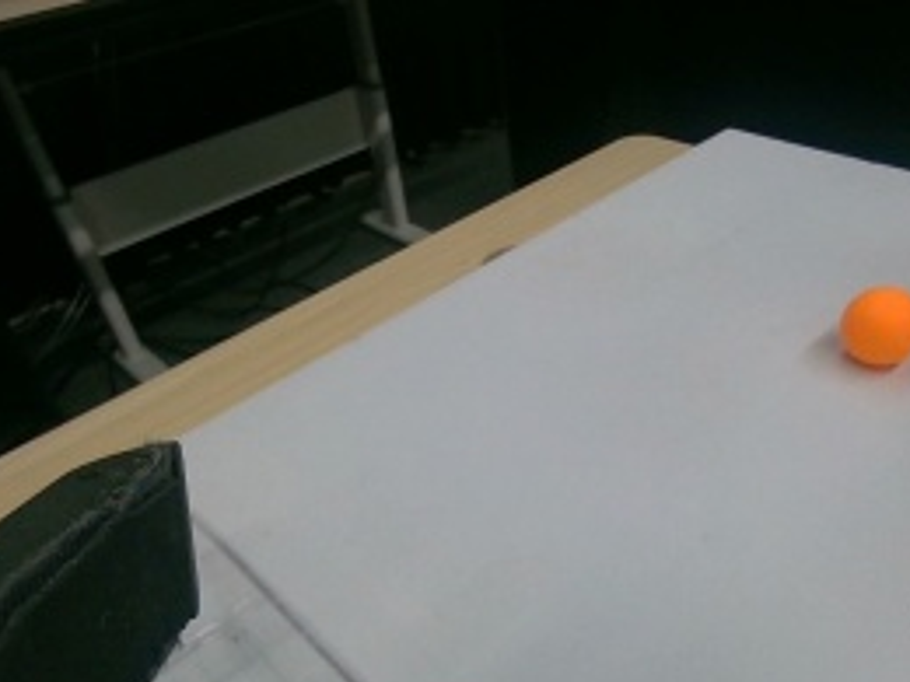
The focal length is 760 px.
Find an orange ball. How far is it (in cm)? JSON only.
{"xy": [887, 323], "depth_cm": 37.6}
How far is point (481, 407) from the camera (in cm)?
40.5
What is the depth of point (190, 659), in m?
0.30
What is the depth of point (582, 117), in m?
1.43
